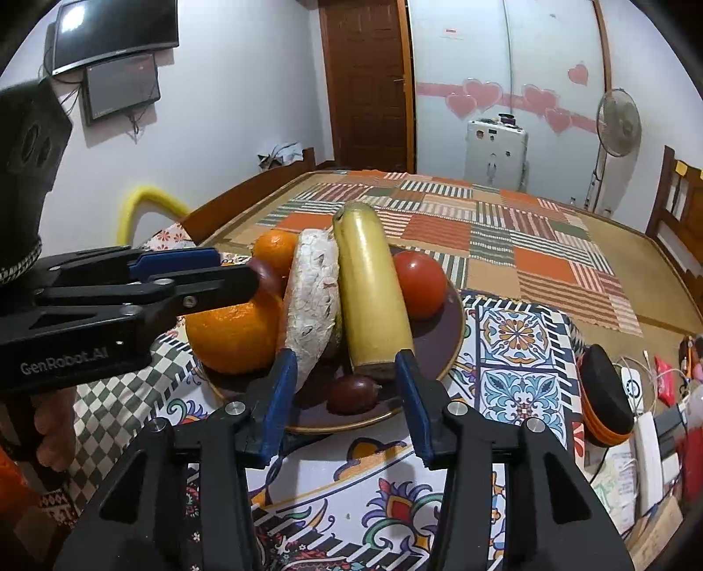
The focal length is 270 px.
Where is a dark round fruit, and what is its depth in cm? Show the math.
Location: (354, 393)
Opposite edges: (327, 394), (380, 396)
Apparent size = √((380 − 327)² + (396 − 394)²) = 53 px
Real size ≈ 2.8 cm
Distance = focal length × real size ÷ apparent size = 270 × 2.8 ÷ 53 = 14.3 cm
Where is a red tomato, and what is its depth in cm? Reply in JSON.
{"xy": [420, 283], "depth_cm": 17.1}
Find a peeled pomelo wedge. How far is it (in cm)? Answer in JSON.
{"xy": [314, 290], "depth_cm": 13.0}
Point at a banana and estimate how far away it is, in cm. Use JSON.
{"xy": [374, 281], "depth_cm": 14.7}
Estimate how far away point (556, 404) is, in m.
0.129
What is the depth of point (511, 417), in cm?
13.2
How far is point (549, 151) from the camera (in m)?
1.295
